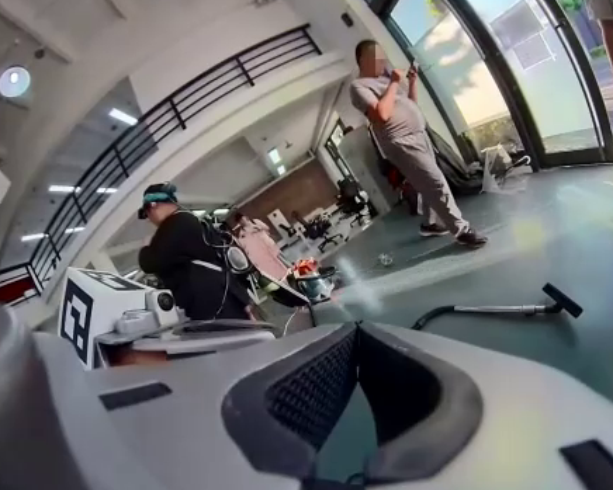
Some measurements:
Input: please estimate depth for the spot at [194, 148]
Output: 8.6 feet.
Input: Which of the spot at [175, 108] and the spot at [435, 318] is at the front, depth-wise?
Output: The spot at [435, 318].
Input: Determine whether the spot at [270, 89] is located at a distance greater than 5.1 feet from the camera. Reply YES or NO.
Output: YES.
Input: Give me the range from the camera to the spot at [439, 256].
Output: 4.6 feet.
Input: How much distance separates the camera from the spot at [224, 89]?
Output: 8.7 feet.
